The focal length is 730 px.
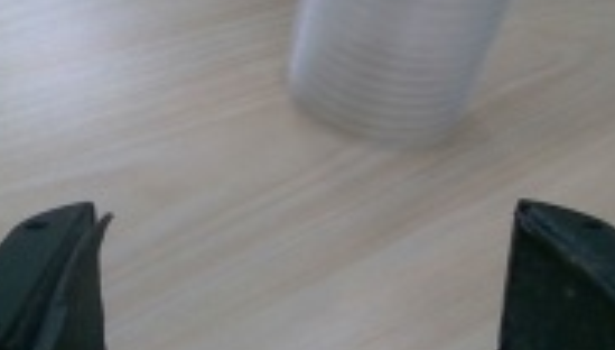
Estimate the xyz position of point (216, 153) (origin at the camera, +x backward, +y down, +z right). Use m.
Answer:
(-0.254, -0.007, -0.032)

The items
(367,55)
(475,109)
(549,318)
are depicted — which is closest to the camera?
(549,318)

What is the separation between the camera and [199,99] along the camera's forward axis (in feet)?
0.90

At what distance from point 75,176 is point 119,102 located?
41 millimetres

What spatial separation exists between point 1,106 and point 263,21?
120mm

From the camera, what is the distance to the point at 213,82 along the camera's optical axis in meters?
0.28

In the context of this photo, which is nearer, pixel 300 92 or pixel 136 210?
pixel 136 210

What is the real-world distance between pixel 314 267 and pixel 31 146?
10.3 cm

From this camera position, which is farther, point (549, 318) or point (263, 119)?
point (263, 119)

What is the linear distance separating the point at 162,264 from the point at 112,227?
21 millimetres

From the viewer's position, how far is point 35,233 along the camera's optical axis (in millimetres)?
89

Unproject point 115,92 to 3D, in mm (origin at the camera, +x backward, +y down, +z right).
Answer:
(-268, -31, -72)

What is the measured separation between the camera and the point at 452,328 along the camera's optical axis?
0.719ft

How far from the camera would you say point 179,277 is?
0.699ft

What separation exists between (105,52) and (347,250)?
0.420 feet

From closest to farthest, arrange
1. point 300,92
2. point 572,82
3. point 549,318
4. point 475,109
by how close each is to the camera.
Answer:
1. point 549,318
2. point 300,92
3. point 475,109
4. point 572,82

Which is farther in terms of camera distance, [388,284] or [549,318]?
[388,284]

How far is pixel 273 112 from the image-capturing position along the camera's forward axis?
27.6 centimetres

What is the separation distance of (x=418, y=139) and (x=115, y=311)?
0.13m

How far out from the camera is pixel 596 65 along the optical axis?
0.34 metres

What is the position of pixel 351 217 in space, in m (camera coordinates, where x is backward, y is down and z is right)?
(-0.245, 0.014, 0.014)

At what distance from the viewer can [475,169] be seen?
0.898 ft

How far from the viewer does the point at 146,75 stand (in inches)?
10.97
